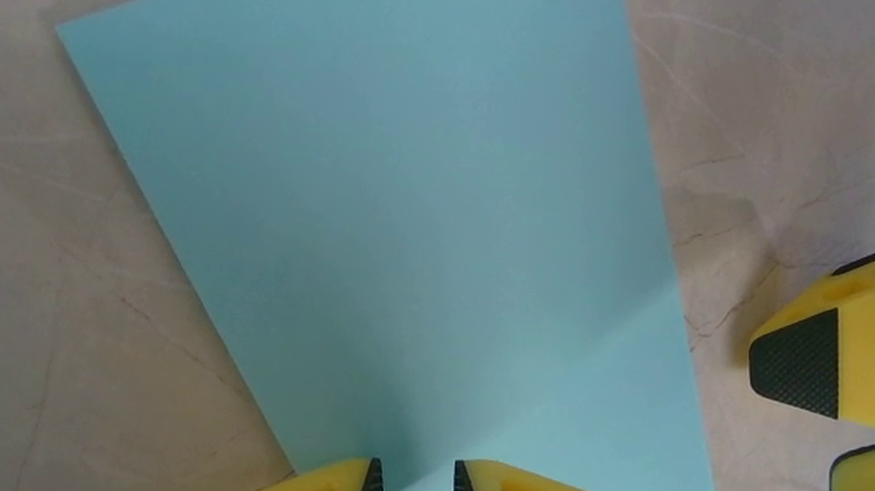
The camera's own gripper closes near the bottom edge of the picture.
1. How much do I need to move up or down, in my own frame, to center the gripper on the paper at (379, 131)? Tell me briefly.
Target offset 50 millimeters up.
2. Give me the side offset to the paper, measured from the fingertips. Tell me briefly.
Best guess: 6 millimeters left.
